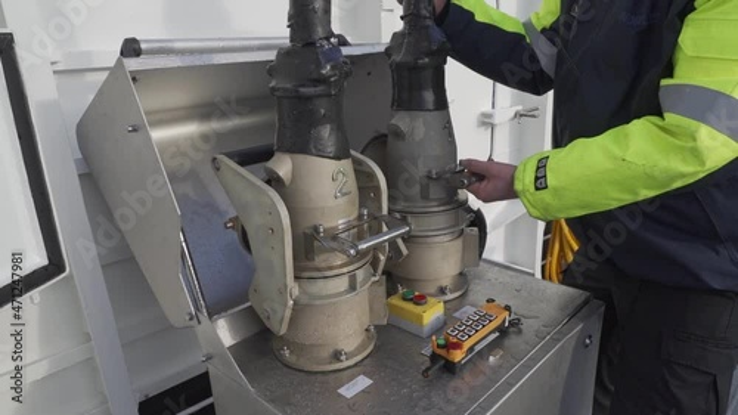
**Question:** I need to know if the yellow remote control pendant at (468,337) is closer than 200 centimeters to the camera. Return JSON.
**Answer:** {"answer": true}

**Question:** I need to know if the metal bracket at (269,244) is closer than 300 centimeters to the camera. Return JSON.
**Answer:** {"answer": true}

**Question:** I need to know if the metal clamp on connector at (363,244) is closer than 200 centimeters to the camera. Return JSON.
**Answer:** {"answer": true}

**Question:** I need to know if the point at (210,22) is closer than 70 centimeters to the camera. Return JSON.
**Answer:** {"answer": false}

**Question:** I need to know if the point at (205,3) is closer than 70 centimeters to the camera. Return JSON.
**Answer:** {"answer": false}

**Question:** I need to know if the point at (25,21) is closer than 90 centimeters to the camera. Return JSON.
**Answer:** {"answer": false}

